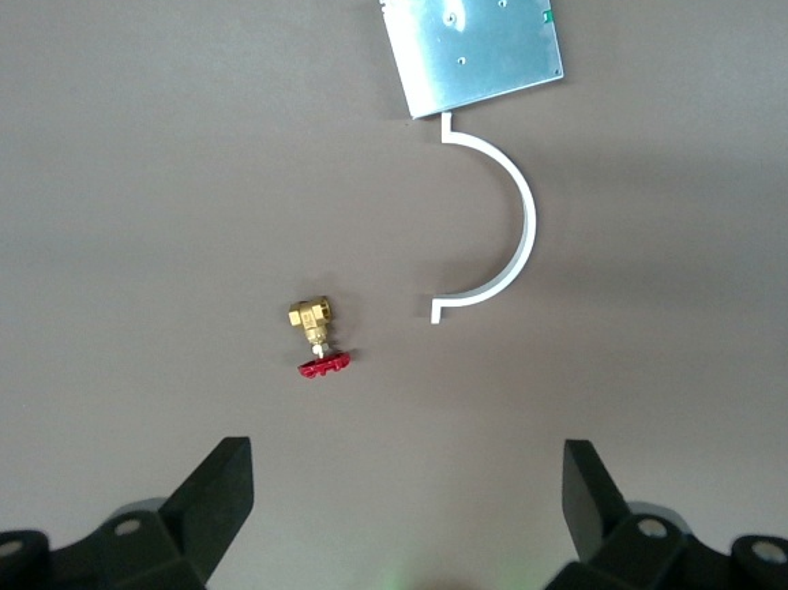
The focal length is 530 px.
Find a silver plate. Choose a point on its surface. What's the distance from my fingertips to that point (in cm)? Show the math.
Where the fingertips would meet: at (407, 468), depth: about 16.4 cm
Silver plate: at (471, 32), depth: about 42.1 cm
Forward = object depth - fingertip depth = 42.1 - 16.4 = 25.7 cm
Right of the fingertips: about 3.5 cm
Down from the fingertips: about -25.2 cm
Distance = sqrt(forward^2 + right^2 + down^2) = sqrt(25.7^2 + 3.5^2 + (-25.2)^2) = 36.2 cm
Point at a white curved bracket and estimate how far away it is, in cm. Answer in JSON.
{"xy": [486, 290], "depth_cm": 50.5}
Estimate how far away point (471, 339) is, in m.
0.544
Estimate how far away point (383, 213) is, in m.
0.507
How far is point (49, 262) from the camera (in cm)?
52.8
